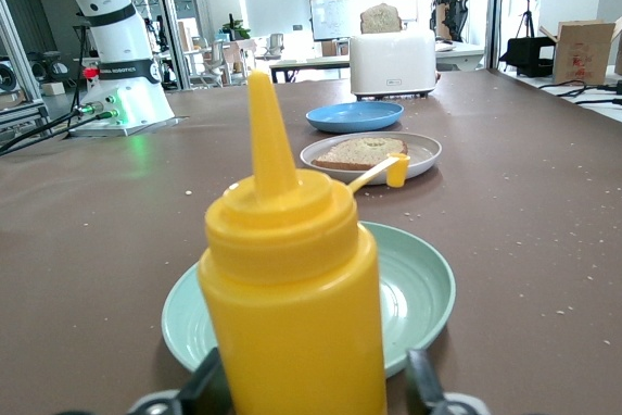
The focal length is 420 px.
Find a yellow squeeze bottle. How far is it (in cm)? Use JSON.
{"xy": [288, 271], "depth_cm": 9.3}
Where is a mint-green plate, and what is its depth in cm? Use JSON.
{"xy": [418, 285], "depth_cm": 30.9}
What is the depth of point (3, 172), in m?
0.709
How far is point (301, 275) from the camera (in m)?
0.094
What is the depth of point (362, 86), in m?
1.122
